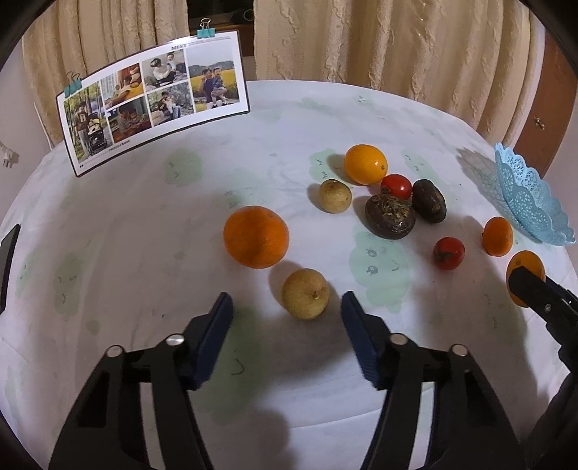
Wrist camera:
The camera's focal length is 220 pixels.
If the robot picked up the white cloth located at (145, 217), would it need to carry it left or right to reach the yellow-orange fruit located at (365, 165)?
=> right
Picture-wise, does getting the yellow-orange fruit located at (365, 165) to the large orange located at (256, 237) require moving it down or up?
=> down
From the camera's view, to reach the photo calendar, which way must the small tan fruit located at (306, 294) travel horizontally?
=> left
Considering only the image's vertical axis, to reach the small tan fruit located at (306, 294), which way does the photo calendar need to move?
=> down
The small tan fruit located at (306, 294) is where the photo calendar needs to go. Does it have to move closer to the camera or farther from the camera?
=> closer
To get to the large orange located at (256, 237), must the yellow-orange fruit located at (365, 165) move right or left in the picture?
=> left
